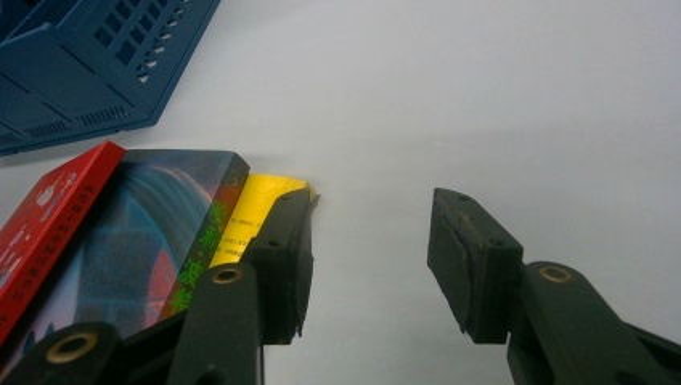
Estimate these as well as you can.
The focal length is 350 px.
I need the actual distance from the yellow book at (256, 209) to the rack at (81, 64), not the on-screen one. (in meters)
0.189 meters
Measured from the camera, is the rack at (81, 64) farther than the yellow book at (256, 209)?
yes
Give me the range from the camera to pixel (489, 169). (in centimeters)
16.7 centimeters
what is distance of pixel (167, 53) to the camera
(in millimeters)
317 millimeters
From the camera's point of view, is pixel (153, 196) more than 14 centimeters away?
yes
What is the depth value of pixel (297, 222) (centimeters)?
8.6 centimeters
